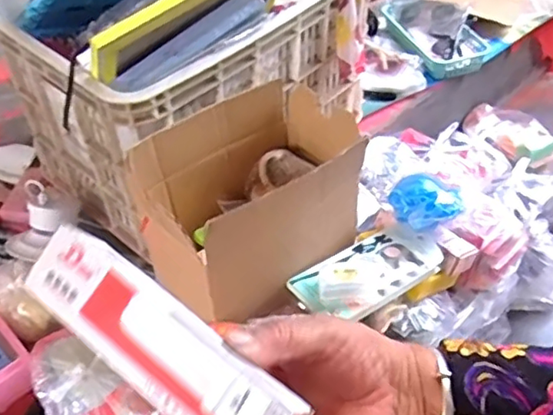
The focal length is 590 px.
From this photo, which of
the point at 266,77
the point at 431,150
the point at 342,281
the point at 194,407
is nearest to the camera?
the point at 194,407

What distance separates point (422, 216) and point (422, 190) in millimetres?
48

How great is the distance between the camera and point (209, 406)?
24.8cm

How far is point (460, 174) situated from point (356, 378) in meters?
0.790

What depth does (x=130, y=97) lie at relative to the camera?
651 millimetres

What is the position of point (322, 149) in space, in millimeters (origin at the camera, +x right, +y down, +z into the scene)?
(58, -73, 746)

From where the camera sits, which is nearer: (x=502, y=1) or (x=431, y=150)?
(x=431, y=150)

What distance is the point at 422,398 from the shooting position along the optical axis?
31.7cm

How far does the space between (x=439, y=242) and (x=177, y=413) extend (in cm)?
57.1

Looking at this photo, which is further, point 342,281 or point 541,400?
point 342,281

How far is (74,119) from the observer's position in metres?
0.779

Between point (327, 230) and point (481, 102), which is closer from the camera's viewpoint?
point (327, 230)

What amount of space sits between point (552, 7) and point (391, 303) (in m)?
1.050

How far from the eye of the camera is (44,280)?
0.286 metres

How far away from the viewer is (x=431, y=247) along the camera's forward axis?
2.438ft

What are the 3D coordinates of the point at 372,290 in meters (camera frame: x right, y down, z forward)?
(0.111, 0.096, 0.688)

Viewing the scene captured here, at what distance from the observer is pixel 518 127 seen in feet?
4.123

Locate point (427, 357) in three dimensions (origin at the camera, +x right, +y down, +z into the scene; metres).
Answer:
(0.083, 0.083, 0.326)

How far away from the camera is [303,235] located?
2.280ft

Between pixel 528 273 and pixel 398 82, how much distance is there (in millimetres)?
459

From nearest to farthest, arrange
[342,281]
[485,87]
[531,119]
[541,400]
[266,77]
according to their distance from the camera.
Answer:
[541,400] < [342,281] < [266,77] < [531,119] < [485,87]

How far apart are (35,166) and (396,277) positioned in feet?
2.156

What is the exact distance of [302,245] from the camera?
0.705 metres
